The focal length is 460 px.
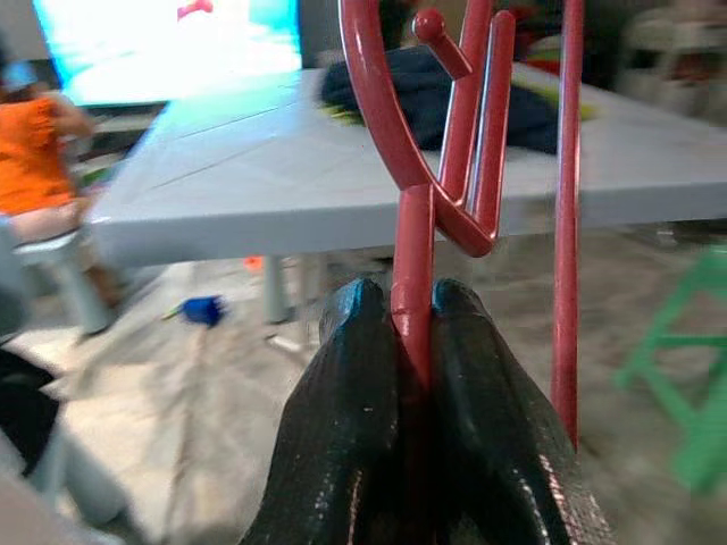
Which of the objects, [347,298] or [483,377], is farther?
[347,298]

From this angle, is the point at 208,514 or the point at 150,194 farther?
the point at 208,514

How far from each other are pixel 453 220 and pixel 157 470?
1066 millimetres

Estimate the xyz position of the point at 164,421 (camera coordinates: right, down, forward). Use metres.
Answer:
(-0.466, 0.358, 1.062)

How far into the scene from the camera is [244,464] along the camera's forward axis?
0.974 metres

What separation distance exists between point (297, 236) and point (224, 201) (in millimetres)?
69

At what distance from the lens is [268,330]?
1.323m

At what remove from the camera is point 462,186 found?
109 mm

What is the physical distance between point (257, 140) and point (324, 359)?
20.61 inches

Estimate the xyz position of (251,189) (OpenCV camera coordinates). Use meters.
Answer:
(-0.102, -0.071, 0.414)

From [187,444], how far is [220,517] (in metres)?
0.195

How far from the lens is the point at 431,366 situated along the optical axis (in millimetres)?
75

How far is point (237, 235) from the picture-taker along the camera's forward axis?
378mm

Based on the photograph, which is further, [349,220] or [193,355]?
[193,355]

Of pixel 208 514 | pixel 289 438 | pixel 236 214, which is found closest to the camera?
pixel 289 438

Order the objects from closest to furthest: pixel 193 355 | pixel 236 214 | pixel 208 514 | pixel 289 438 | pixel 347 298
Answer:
1. pixel 289 438
2. pixel 347 298
3. pixel 236 214
4. pixel 208 514
5. pixel 193 355

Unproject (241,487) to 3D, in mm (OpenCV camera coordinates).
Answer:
(-251, 449, 933)

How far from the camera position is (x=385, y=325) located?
0.074 m

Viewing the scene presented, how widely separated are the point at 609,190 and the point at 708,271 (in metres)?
0.702

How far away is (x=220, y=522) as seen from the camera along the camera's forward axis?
877 mm

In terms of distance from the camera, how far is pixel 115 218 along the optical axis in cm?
35.8

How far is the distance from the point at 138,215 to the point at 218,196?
0.067 meters

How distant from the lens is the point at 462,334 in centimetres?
7.1
